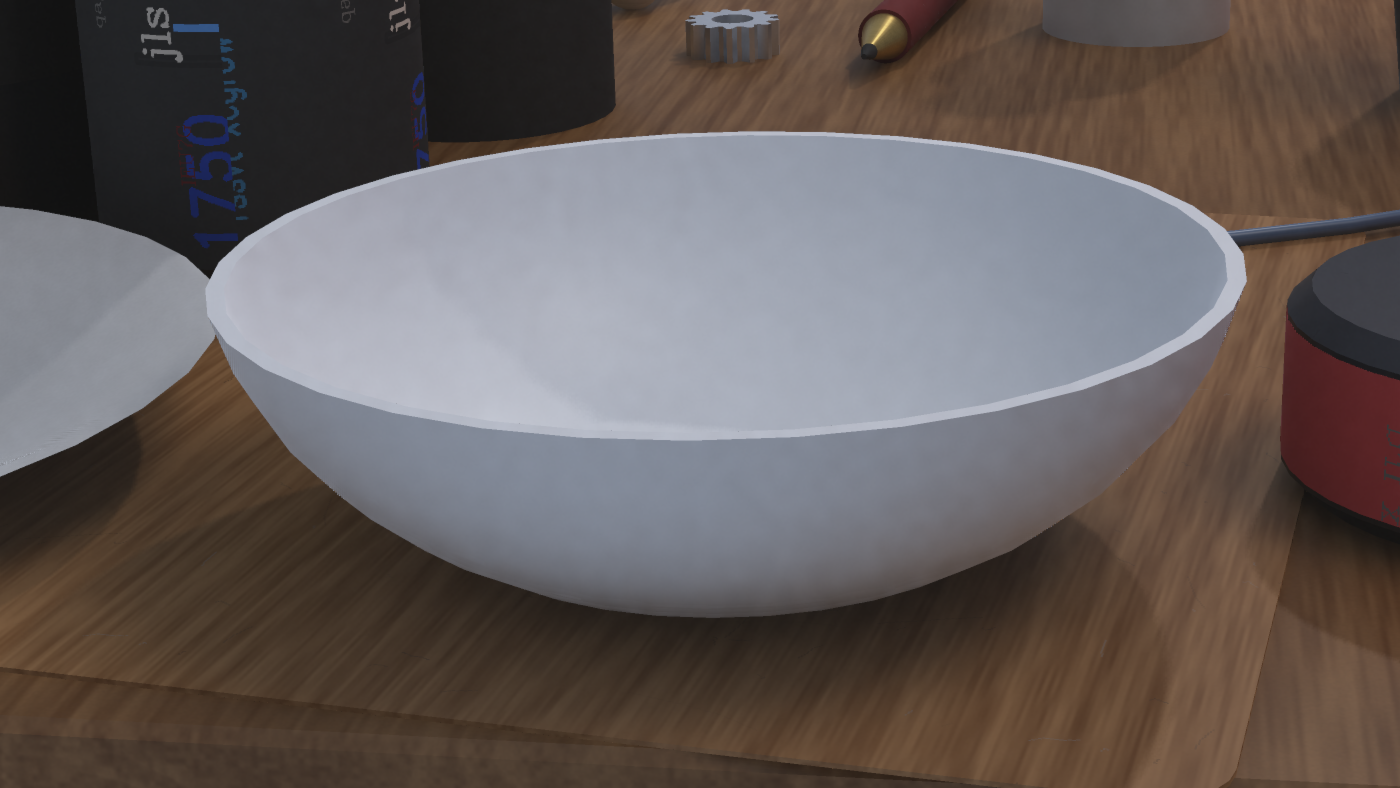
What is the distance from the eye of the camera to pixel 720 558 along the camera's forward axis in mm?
380

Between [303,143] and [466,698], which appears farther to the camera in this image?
[303,143]

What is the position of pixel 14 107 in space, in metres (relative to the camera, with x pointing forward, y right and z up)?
(0.617, -0.158, 0.066)

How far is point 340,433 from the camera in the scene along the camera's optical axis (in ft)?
1.272

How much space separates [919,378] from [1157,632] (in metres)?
0.095

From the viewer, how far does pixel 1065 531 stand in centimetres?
45.2

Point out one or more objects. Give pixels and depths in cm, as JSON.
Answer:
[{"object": "bowl", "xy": [727, 341], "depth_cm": 50.9}]

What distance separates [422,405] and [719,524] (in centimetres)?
11.8

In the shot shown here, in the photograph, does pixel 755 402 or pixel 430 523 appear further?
pixel 755 402

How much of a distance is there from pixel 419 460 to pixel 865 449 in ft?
0.210

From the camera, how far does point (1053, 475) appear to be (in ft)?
1.268

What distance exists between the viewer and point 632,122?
73.3cm

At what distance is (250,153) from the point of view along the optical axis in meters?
0.579

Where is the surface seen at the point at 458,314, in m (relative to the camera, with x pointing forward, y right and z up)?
(0.496, -0.045, 0.015)

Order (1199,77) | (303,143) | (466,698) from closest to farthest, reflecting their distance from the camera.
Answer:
(466,698) < (303,143) < (1199,77)

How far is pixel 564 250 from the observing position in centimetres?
51.2

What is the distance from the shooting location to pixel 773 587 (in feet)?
1.277

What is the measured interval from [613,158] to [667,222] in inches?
0.64
